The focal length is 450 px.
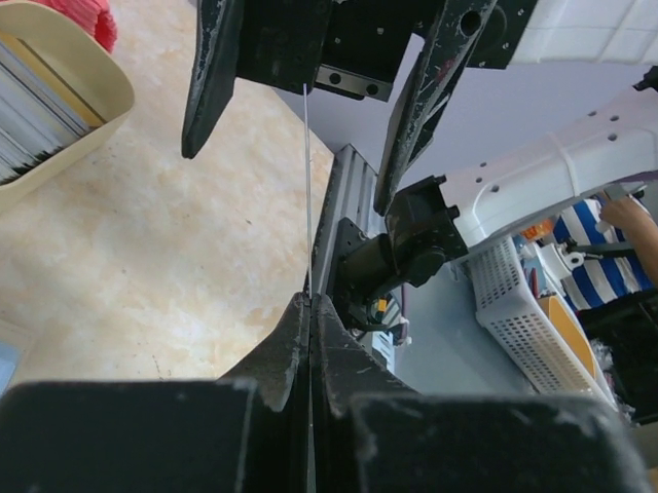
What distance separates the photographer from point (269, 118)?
597 mm

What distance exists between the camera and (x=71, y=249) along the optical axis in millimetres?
284

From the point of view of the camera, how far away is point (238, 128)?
0.520 m

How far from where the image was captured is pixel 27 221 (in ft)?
0.886

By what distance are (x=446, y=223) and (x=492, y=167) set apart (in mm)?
71

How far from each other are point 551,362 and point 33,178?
0.829 metres

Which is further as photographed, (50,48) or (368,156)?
(368,156)

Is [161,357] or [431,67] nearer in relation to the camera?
[431,67]

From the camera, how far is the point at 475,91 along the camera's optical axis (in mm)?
694

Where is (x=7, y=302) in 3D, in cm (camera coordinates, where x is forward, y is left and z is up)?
(23.9, 18.0, -3.1)

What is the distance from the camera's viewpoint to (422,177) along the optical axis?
2.598ft

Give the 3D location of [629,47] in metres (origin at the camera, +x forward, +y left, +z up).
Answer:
(0.312, -0.207, 0.137)

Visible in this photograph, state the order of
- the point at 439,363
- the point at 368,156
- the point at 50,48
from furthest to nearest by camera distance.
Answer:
the point at 368,156, the point at 439,363, the point at 50,48

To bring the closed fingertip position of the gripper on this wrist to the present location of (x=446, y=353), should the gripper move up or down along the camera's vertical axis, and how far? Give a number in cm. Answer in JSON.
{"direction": "down", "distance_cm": 13.5}

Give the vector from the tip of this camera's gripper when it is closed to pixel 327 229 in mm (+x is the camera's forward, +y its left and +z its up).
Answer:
(416, -4, 41)

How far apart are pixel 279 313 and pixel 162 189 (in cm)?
15.2

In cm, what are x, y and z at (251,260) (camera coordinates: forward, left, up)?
(42.0, 7.4, -1.3)

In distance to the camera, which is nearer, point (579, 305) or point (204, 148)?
point (204, 148)

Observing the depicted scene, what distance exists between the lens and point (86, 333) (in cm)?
26.5

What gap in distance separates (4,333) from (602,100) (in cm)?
78.1

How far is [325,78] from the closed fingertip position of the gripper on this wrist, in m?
0.133

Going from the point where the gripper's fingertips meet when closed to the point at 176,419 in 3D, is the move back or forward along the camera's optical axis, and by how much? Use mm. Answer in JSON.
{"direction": "back", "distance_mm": 118}

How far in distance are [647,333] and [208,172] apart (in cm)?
493.2

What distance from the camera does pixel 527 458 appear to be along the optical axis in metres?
0.031

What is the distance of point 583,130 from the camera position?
40.0 centimetres

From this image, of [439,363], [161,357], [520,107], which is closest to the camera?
[161,357]

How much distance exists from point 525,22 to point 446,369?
46.3 cm
